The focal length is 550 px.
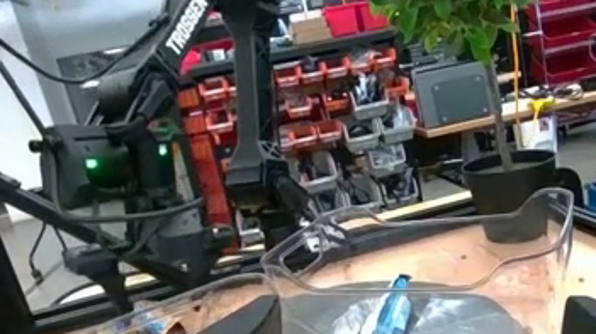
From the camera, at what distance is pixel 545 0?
4.93 m

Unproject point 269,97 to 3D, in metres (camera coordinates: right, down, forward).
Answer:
(-0.036, -0.092, 0.765)

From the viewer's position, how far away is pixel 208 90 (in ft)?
8.36

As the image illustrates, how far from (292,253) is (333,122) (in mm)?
1726

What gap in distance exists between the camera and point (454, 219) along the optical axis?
75.6 cm

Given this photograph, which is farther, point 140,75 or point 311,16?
point 311,16

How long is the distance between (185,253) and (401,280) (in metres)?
0.25

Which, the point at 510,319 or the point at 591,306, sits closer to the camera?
the point at 591,306

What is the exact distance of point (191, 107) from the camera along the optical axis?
2.72 m

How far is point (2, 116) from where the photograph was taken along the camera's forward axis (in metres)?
5.09

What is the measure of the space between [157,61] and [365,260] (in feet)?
1.18

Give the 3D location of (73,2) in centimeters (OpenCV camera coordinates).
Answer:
(-192.8, -141.8, 524.5)

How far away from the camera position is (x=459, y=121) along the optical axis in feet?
7.92

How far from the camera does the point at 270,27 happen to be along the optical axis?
0.78 m

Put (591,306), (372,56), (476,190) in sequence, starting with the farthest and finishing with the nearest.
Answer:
(372,56)
(476,190)
(591,306)

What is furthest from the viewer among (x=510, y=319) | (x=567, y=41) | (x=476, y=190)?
(x=567, y=41)

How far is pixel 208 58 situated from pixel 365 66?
0.70 meters

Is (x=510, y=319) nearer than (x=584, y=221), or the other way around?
(x=510, y=319)

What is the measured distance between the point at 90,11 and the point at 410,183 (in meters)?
3.87

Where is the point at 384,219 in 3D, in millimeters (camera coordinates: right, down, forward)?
(144, 87, 892)

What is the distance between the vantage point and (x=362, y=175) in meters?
2.52

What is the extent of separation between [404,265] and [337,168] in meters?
1.86

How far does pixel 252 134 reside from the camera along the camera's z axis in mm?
742
